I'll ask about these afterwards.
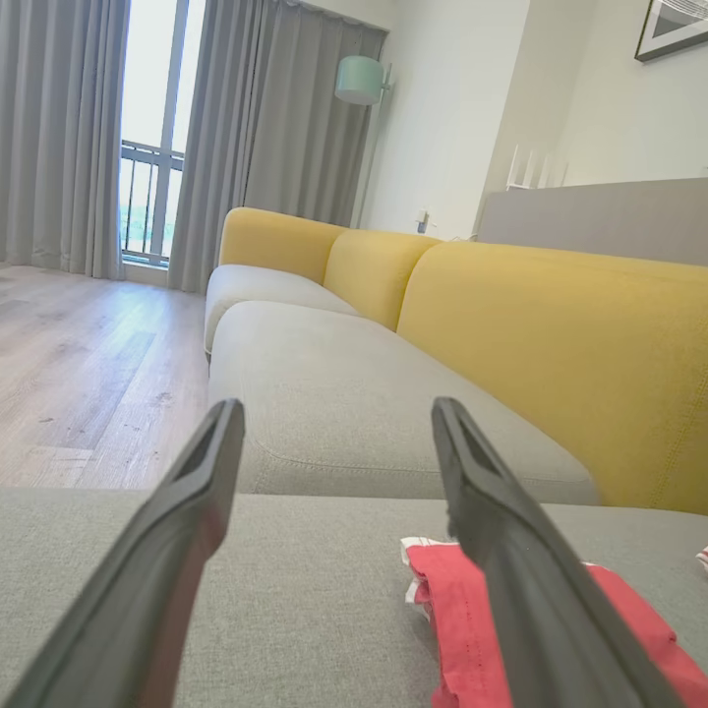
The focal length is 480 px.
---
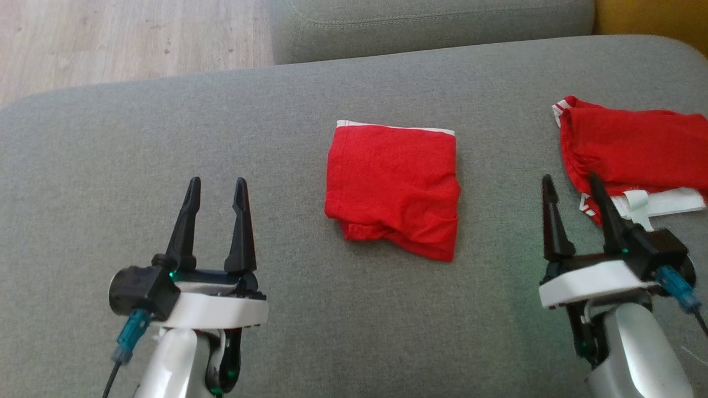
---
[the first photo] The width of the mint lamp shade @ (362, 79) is 1.0 feet.
